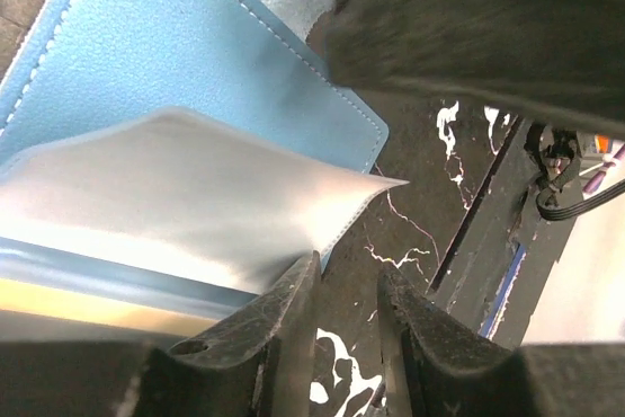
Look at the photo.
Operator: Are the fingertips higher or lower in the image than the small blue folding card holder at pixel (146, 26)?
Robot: lower
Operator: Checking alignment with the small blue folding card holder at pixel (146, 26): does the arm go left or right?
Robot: left
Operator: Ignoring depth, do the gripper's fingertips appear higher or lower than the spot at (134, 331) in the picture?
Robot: higher
